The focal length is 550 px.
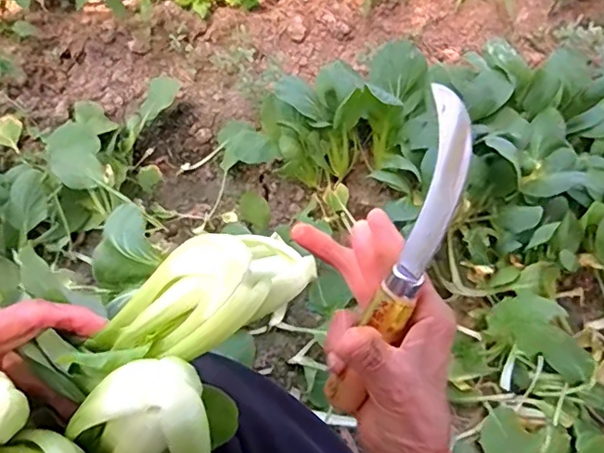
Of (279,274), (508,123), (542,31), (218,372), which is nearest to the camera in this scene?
(279,274)

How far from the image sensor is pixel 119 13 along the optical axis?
1041mm

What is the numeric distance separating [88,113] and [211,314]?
2.744 ft

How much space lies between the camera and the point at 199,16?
1.052 m

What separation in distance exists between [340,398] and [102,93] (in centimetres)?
85.0

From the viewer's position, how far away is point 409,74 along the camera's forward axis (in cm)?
91.3

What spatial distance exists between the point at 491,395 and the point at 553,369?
0.323ft

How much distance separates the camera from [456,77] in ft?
3.305

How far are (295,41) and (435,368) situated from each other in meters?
0.932

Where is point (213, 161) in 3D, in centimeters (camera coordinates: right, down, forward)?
(-16.1, -11.8, 99.8)

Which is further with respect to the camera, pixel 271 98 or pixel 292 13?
pixel 292 13

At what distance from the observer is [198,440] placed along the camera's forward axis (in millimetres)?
210

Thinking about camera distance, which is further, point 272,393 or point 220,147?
point 220,147

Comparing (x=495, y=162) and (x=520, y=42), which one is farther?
(x=520, y=42)

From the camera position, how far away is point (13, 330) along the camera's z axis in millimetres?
253

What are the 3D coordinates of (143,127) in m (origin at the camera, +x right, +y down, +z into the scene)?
(-0.279, -0.173, 0.954)

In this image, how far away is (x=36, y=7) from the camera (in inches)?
39.89

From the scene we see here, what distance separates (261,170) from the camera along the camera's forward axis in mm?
1012

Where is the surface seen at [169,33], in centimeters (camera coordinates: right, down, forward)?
(-25.3, -36.6, 103.7)

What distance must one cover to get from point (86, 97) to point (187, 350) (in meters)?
0.871

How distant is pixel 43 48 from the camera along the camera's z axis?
3.307 feet

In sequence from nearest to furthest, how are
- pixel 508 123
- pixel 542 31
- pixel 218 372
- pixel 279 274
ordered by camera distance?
pixel 279 274
pixel 218 372
pixel 508 123
pixel 542 31

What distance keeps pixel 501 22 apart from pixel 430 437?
3.636 ft
